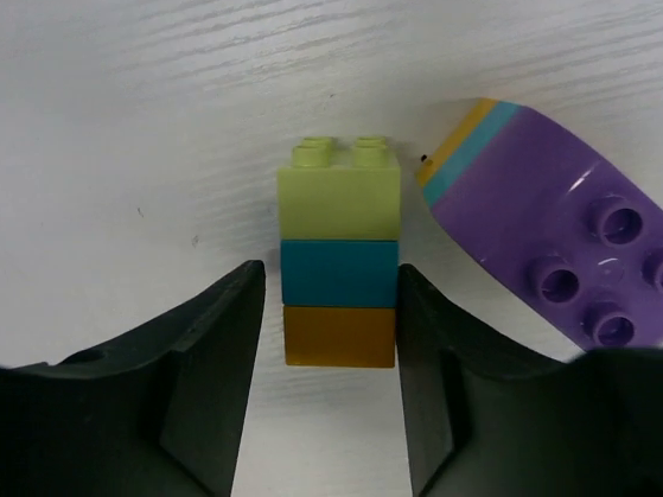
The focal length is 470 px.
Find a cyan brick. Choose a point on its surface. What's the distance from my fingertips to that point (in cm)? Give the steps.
Where the fingertips would meet: at (325, 272), depth ≈ 14.9 cm
Cyan brick: at (325, 272), depth ≈ 12.3 cm
Forward = object depth − fingertip depth = 12.3 − 14.9 = -2.6 cm
Right of the fingertips ≈ 0.1 cm
Down from the fingertips ≈ -0.3 cm
Straight-line distance = √(forward² + right² + down²) = √((-2.6)² + 0.1² + (-0.3)²) = 2.6 cm
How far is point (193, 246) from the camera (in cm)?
15.6
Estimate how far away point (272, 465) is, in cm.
18.3
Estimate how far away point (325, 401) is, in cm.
17.2
